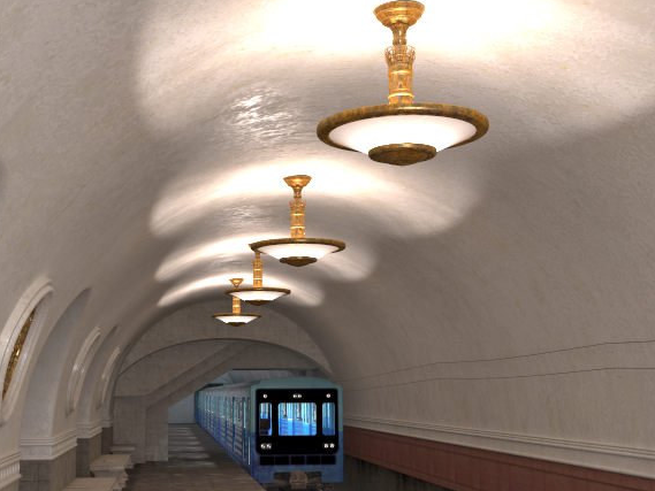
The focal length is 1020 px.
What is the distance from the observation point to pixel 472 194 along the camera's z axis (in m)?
9.86

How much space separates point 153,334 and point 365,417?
19.4ft

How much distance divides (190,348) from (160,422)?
2.55 metres

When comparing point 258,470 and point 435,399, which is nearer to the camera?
point 435,399

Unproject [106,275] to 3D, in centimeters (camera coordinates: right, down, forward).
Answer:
(-244, 33, 1116)

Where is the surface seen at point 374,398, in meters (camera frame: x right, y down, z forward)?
(0.95, 3.10, 20.75)

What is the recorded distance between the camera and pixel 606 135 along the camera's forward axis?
7.26 metres

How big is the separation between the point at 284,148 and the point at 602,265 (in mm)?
3015

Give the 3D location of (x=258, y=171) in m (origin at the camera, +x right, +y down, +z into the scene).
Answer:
(-0.70, -0.75, 10.33)

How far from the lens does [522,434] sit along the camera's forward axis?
40.4 feet

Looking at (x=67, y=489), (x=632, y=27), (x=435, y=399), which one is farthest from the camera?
(x=435, y=399)

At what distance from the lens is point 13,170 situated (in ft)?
17.1

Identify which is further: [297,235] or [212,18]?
[297,235]

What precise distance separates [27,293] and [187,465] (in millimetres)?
18275

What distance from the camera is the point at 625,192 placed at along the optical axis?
25.5 feet

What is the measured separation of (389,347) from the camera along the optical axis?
18080 millimetres

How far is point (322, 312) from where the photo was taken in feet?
69.2

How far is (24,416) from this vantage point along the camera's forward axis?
11.8 metres

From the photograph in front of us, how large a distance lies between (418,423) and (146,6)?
1336cm

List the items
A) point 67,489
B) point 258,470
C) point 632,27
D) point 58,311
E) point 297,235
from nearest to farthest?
1. point 632,27
2. point 58,311
3. point 297,235
4. point 67,489
5. point 258,470

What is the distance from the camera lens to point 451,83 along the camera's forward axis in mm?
7460

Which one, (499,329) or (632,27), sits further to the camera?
(499,329)

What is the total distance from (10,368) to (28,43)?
4.39 meters
